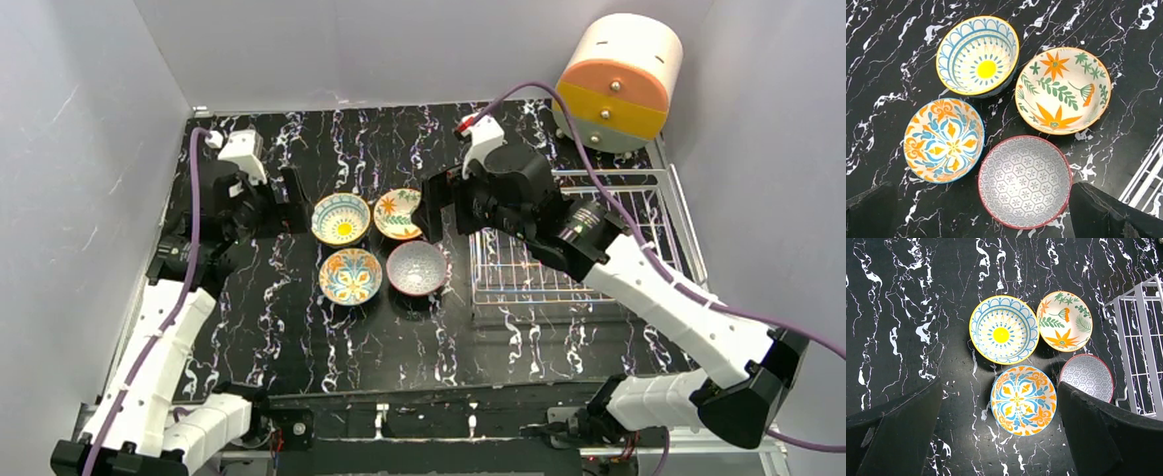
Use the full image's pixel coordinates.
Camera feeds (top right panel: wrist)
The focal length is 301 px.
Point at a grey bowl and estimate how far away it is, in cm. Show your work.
Pixel: (1025, 182)
Edge pixels: (1025, 135), (1025, 229)
Size in the image = 229 − 135 = 94 px
Actual size ≈ 11.7 cm
Depth = focal length × actual size / size in the image = 301 × 11.7 / 94 = 37.5 cm
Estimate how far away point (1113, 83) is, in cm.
43.0
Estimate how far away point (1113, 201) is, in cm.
11.2
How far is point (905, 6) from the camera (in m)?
0.550
